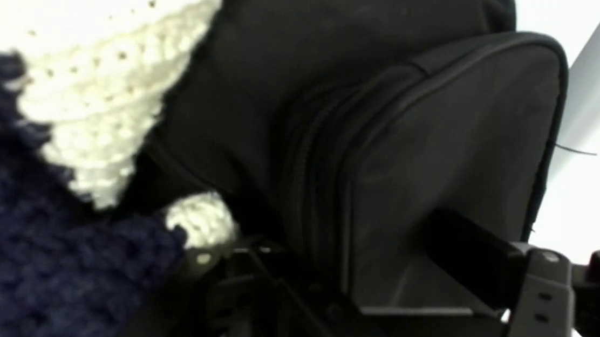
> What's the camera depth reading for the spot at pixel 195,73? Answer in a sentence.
The depth of the spot at pixel 195,73 is 4.6 inches.
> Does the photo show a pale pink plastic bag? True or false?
False.
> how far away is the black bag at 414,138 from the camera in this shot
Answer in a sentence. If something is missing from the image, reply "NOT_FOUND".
Measured from the camera, the black bag at 414,138 is 5.0 inches away.
